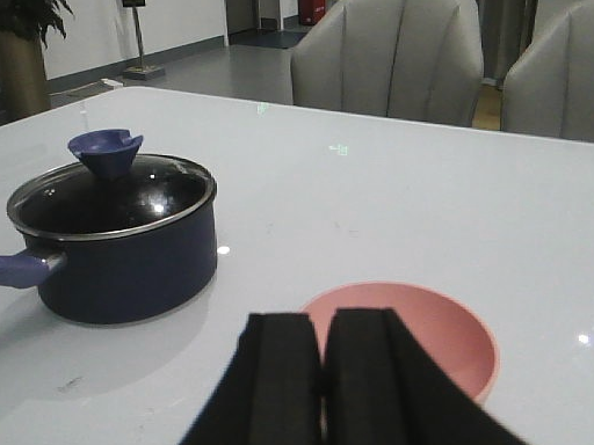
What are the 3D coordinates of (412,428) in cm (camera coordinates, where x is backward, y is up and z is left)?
(-8.4, -2.9, -1.7)

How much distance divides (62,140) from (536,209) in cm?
69.9

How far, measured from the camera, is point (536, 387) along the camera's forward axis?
40.9 centimetres

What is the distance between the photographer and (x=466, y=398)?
8.6 centimetres

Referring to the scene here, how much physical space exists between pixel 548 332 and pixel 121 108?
0.849 metres

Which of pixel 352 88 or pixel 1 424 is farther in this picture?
pixel 352 88

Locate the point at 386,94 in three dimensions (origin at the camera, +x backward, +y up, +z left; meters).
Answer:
(-1.449, 0.329, -0.231)

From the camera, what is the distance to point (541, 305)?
0.495m

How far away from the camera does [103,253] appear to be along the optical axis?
1.452ft

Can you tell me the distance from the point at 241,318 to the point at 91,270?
0.127m

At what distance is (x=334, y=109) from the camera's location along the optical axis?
146.9cm

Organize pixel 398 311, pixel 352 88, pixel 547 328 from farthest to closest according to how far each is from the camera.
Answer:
pixel 352 88 → pixel 547 328 → pixel 398 311

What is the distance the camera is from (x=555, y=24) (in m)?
1.181

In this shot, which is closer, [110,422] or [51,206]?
[110,422]

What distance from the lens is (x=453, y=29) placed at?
1293 millimetres

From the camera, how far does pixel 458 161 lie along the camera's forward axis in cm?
79.1

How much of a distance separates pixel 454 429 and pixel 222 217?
588 millimetres

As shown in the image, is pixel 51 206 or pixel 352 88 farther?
pixel 352 88

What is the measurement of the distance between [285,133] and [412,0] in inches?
27.07

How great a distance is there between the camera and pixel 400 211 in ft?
2.161

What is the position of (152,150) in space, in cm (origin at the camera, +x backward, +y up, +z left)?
(-86.1, 10.9, 21.7)

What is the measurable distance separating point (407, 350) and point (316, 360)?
16mm

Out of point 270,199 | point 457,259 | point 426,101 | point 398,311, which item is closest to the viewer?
point 398,311
